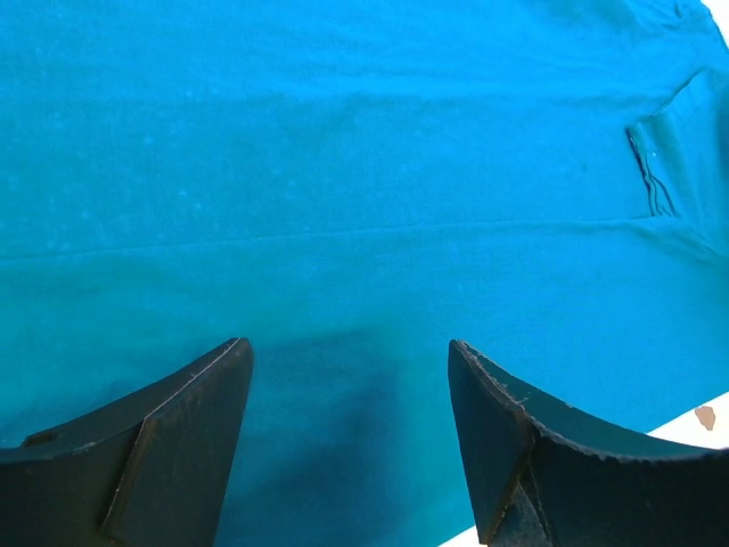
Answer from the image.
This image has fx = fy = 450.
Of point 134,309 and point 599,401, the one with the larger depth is point 599,401.
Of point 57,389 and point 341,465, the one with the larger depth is point 341,465.
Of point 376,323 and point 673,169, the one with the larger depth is point 673,169.
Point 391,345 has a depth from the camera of 17.6 cm.
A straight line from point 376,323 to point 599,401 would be 12.3 cm long.
